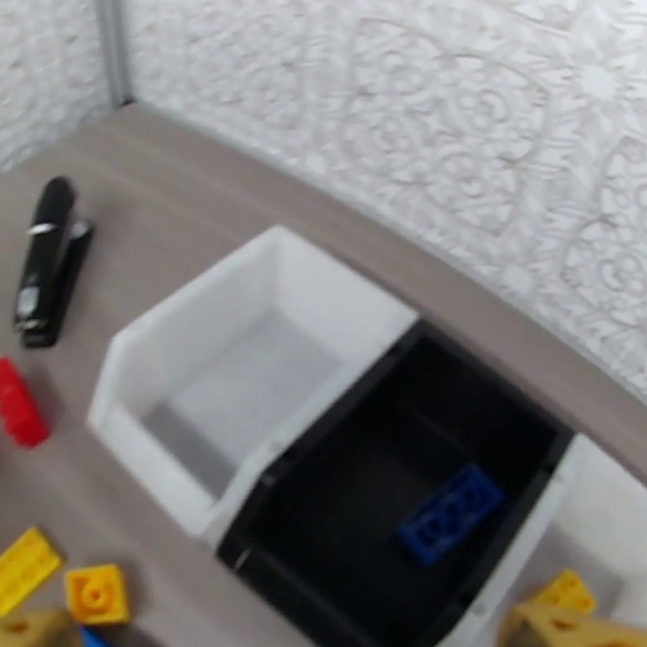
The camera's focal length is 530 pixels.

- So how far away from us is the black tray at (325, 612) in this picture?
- 9.8 inches
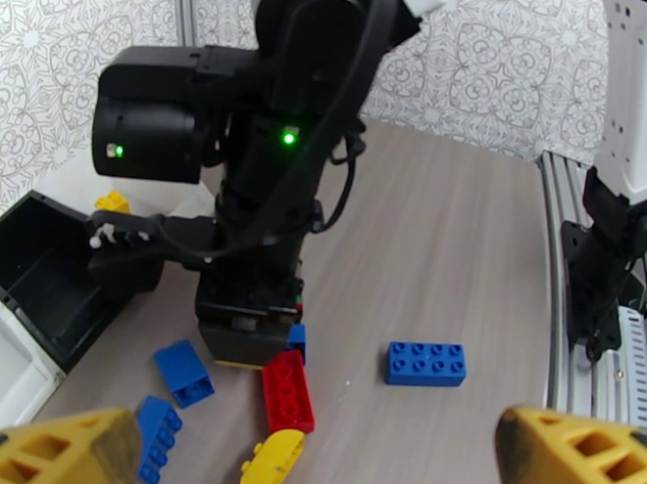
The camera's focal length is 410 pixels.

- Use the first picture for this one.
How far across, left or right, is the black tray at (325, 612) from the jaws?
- right 0.5 inches
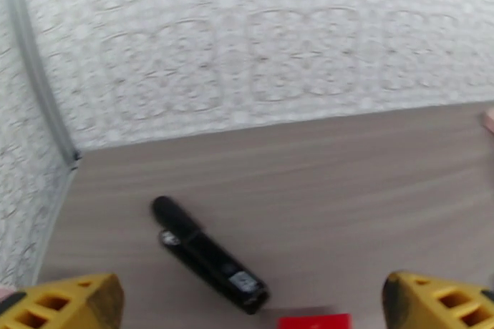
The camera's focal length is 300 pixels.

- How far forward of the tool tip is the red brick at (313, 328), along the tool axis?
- 2.5 inches
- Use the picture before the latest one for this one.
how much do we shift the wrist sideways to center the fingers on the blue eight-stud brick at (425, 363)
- right 3.5 inches
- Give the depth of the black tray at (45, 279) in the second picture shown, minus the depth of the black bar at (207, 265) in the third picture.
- 4.4 inches
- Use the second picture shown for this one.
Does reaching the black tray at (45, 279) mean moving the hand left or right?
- left
